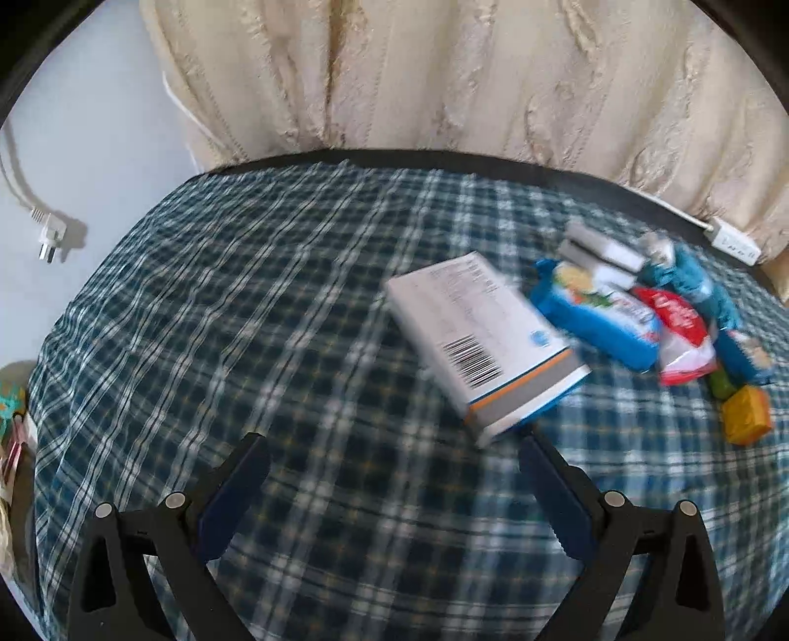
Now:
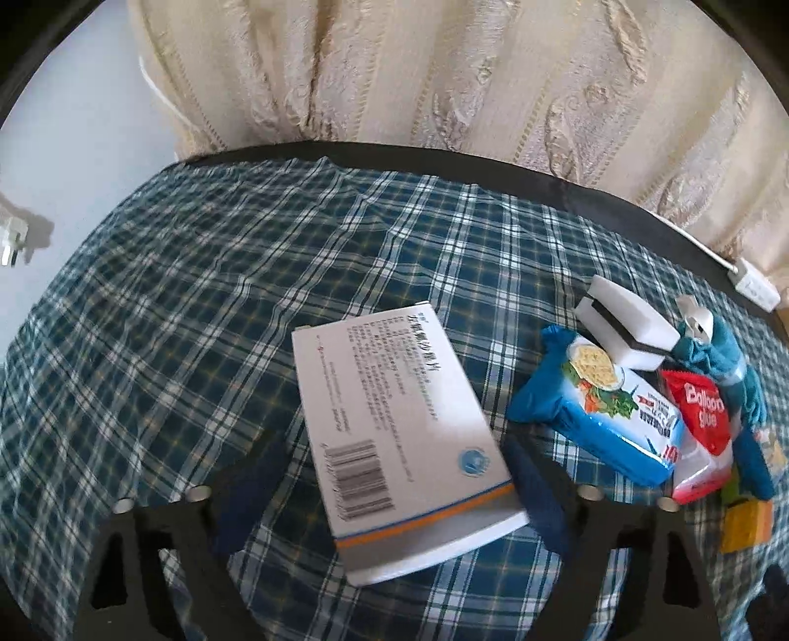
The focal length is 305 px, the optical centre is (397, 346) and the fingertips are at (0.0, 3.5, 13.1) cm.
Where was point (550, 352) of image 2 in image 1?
[543, 277]
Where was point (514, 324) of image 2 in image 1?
[516, 263]
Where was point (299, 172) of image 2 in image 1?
[325, 173]
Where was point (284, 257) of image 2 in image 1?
[332, 231]
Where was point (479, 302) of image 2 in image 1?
[487, 251]
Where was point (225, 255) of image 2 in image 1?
[279, 234]
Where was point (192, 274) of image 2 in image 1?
[251, 249]
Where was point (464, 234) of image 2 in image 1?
[469, 209]
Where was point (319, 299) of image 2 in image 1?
[369, 255]
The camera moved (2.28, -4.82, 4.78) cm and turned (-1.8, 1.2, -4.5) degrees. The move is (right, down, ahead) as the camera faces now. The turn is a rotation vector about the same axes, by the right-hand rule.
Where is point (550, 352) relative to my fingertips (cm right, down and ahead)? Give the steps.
Match in image 1: (543, 277)
Lens distortion: too large to triangulate
Estimated depth ~ 13.6 cm
Right of the camera ~ 7.5 cm
Down from the camera ~ 0.3 cm
Offset = (right, down, depth) - fingertips = (7.5, 0.3, 13.6) - (0.0, 3.5, 13.1) = (7.5, -3.2, 0.5) cm
Would the fingertips close on that exact spot? no
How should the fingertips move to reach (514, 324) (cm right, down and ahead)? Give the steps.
Match in image 1: (516, 263)
Lens distortion: too large to triangulate
Estimated depth ~ 15.7 cm
Right of the camera ~ 6.4 cm
Down from the camera ~ -1.2 cm
Offset = (right, down, depth) - fingertips = (6.4, -1.2, 15.7) - (0.0, 3.5, 13.1) = (6.4, -4.7, 2.6) cm
Would the fingertips close on that exact spot? no
